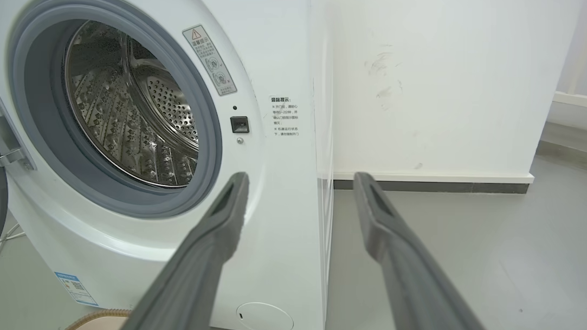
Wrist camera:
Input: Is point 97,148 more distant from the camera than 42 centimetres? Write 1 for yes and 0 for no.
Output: 1
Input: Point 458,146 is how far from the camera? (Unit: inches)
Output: Approximately 34.8 inches.
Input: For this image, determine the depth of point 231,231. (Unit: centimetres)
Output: Roughly 8.5 centimetres from the viewpoint.
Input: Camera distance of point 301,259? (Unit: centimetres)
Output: 42.3 centimetres.
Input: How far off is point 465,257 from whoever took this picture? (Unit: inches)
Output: It's roughly 28.2 inches from the lens.
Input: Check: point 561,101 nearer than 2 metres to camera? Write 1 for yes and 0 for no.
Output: 1
